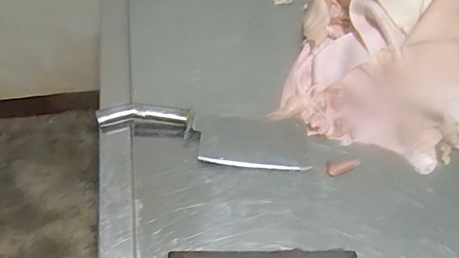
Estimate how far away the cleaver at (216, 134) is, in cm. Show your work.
Endpoints: (97, 125), (308, 146)
Real span ≈ 33.2 cm
Apparent span = √((308 − 97)² + (146 − 125)²) = 212 px
Focal length ≈ 410 px
Distance from the camera = focal length × real span ÷ apparent span = 410 × 33.2 ÷ 212 = 64.2 cm
